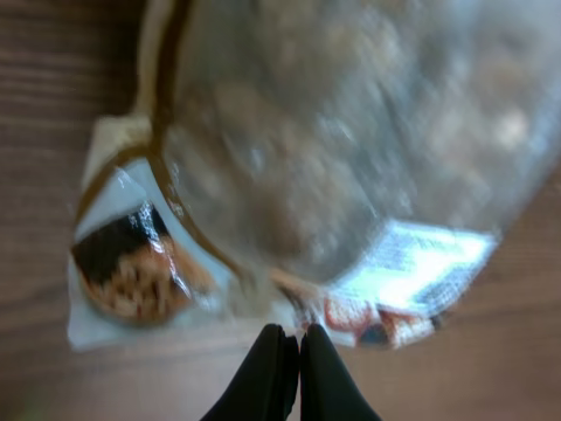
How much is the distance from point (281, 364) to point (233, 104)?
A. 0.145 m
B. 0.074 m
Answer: B. 0.074 m
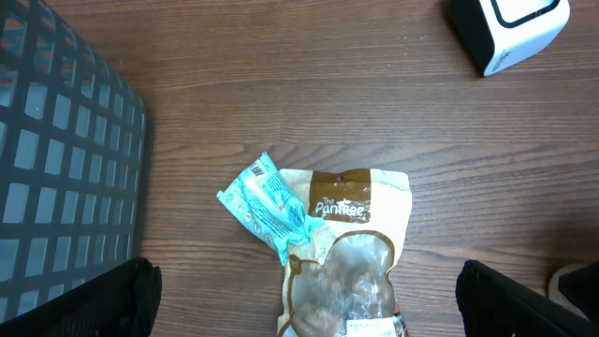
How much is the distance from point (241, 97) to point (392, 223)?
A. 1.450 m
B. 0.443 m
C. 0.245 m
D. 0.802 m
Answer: C. 0.245 m
